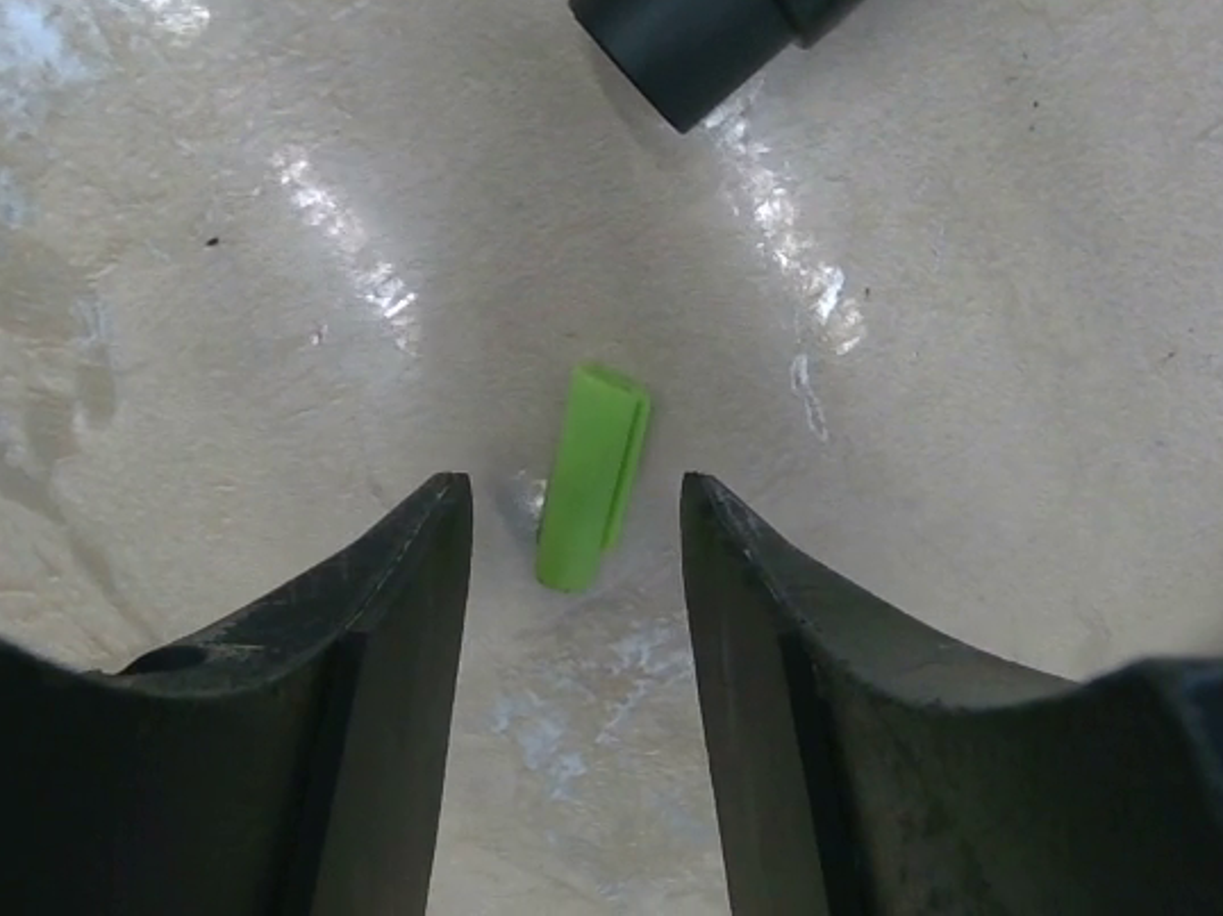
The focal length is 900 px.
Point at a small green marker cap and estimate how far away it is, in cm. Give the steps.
Location: (594, 473)
Opposite edges: (552, 472), (629, 489)
Apparent size = sqrt((629 - 552)**2 + (489 - 472)**2) = 79 px
Physical size ~ 1.4 cm
Distance from the camera = focal length * physical size / apparent size = 900 * 1.4 / 79 = 15.9 cm
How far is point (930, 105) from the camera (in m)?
0.143
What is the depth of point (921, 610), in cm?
17.6
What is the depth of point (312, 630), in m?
0.079
